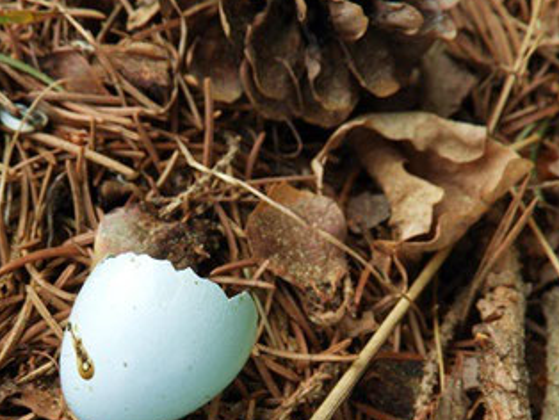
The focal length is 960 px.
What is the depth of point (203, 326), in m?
0.101
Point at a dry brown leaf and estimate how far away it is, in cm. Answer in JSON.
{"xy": [429, 173], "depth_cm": 12.1}
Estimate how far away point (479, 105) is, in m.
0.126
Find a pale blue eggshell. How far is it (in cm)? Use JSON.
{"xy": [152, 344], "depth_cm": 10.1}
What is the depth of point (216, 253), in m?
0.117
